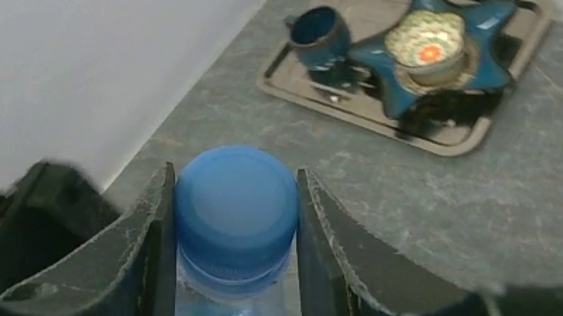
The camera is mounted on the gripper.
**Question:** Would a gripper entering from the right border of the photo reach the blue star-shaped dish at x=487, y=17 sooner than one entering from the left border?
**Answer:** Yes

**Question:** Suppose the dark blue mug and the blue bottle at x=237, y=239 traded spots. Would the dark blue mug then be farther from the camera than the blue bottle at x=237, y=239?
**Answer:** No

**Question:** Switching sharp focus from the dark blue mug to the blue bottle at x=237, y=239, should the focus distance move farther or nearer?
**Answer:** Nearer

